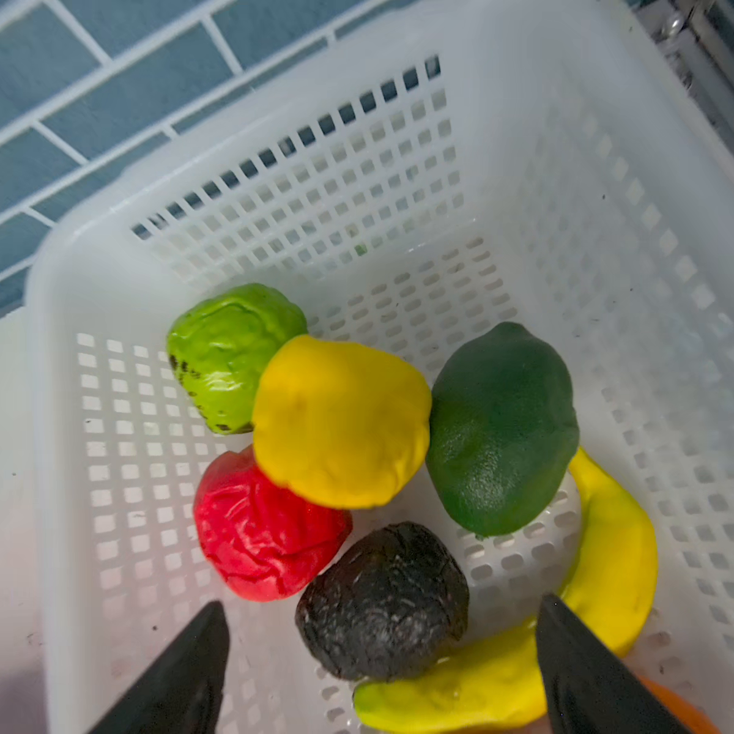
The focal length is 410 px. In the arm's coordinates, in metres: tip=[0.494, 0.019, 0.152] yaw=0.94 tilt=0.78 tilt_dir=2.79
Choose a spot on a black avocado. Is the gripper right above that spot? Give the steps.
Black avocado: at (384, 607)
Going straight down, the gripper lands at: (423, 567)
Offset right in the image ≈ -0.014 m
Offset up in the image ≈ -0.014 m
Image right, in the arm's axes = (cos(yaw), sin(yaw)) = (cos(0.94), sin(0.94)) = (0.590, 0.808)
Image up, in the arm's axes = (-sin(yaw), cos(yaw)) = (-0.808, 0.590)
Move = offset right * image right + offset up * image up = -0.014 * (0.590, 0.808) + (-0.014) * (-0.808, 0.590) = (0.003, -0.020) m
Goal = tip + move = (0.494, 0.019) + (0.003, -0.020) = (0.497, -0.001) m
Distance to move = sqrt(0.003^2 + (-0.020)^2) = 0.02022 m
Lined up (within 0.02 m)? 0.02022 >= 0.02, so no
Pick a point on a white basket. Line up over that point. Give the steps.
White basket: at (482, 169)
Going straight down, the gripper lands at: (423, 567)
Offset right in the image ≈ 0.036 m
Offset up in the image ≈ 0.187 m
Image right, in the arm's axes = (cos(yaw), sin(yaw)) = (cos(0.94), sin(0.94)) = (0.590, 0.808)
Image up, in the arm's axes = (-sin(yaw), cos(yaw)) = (-0.808, 0.590)
Move = offset right * image right + offset up * image up = 0.036 * (0.590, 0.808) + 0.187 * (-0.808, 0.590) = (-0.130, 0.139) m
Goal = tip + move = (0.494, 0.019) + (-0.130, 0.139) = (0.364, 0.158) m
Distance to move = sqrt((-0.130)^2 + 0.139^2) = 0.190 m
Lined up to begin with (within 0.02 m)? 0.190 >= 0.02, so no
